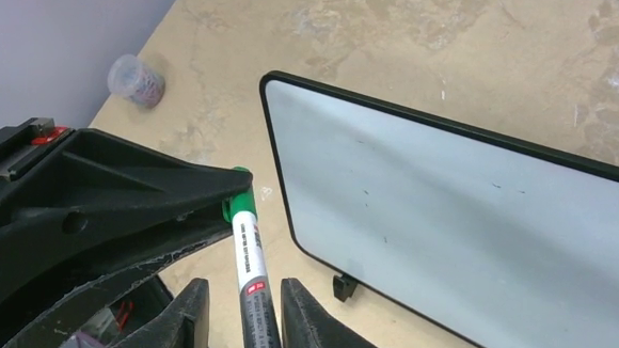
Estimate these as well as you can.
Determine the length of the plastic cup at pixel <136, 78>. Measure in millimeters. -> 78
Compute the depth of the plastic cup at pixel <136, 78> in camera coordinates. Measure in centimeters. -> 62.8
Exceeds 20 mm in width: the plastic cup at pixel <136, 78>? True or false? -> True.
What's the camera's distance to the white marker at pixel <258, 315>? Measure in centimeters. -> 13.4
